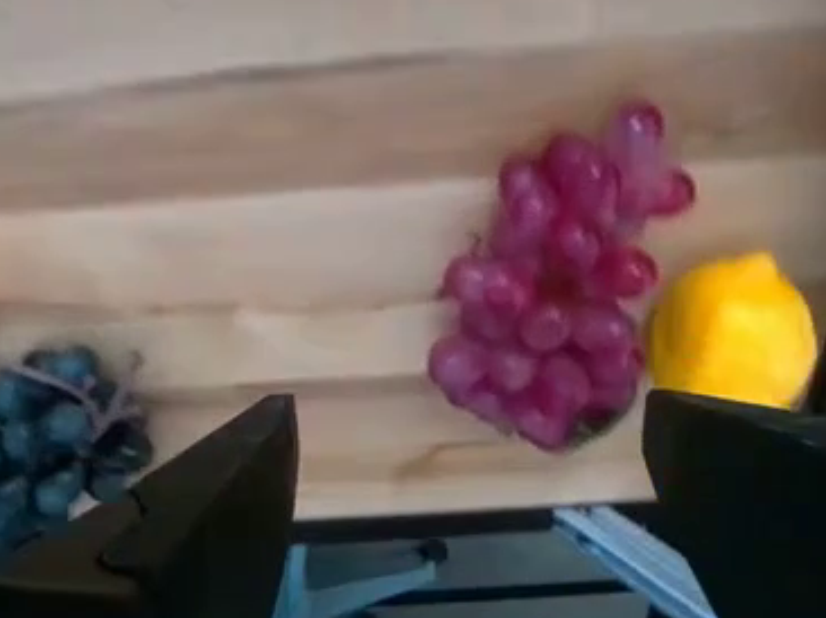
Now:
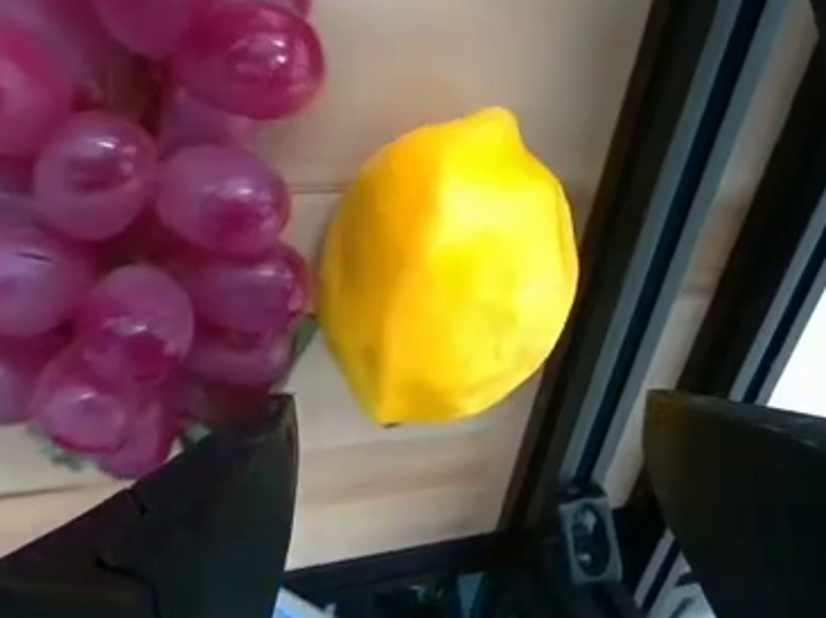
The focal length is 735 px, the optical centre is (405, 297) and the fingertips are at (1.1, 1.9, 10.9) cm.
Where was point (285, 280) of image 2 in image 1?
[632, 363]
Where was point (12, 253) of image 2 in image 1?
[512, 358]
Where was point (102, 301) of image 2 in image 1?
[546, 374]
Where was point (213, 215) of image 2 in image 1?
[599, 336]
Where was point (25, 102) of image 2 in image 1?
[522, 302]
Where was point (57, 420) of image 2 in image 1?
[524, 425]
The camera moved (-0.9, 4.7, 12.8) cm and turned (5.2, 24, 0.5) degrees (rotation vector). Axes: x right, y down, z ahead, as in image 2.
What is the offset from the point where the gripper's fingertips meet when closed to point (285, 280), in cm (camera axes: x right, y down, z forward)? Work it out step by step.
Same point in image 1: (632, 363)
Lens distortion: small
Corrected for the turn = (632, 363) rotated by (-5.2, -24, -0.5) degrees = (318, 427)
Shift in y = 427 - 280 = 147 px
Pixels from centre = 427 - 297 = 130 px
Depth = (focal length · move down - pixels from centre · move ahead) / shift = (735 · 4.7 - 130 · 12.8) / 147 = (3454.5 - 1664) / 147 = 1790.5 / 147 = 12.2 cm
Right of the camera = (x - centre x) · depth / focal length = (285 - 405) · 12.2 / 735 = -2.0 cm
Down from the camera = (y - centre y) · depth / focal length = (280 - 297) · 12.2 / 735 = -0.3 cm
From the fingertips = (right, down, depth) - fingertips = (-2.0, -0.3, 12.2) - (1.1, 1.9, 10.9) = (-3.1, -2.2, 1.3) cm
Between the fingers? no
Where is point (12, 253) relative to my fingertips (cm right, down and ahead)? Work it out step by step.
Same point in image 1: (512, 358)
Lens distortion: small
Corrected for the turn = (512, 358) rotated by (-5.2, -24, -0.5) degrees = (198, 430)
Shift in x = 198 - 12 = 186 px
Pixels from centre = 198 - 405 = -207 px
Depth = (focal length · move right - pixels from centre · move ahead) / shift = (735 · (-0.9) - (-207) · 12.8) / 186 = (-661.5 - (-2649.6)) / 186 = 1988.1 / 186 = 10.7 cm
Right of the camera = (x - centre x) · depth / focal length = (12 - 405) · 10.7 / 735 = -5.7 cm
Down from the camera = (y - centre y) · depth / focal length = (253 - 297) · 10.7 / 735 = -0.6 cm
From the fingertips = (right, down, depth) - fingertips = (-5.7, -0.6, 10.7) - (1.1, 1.9, 10.9) = (-6.8, -2.5, -0.2) cm
Between the fingers? no
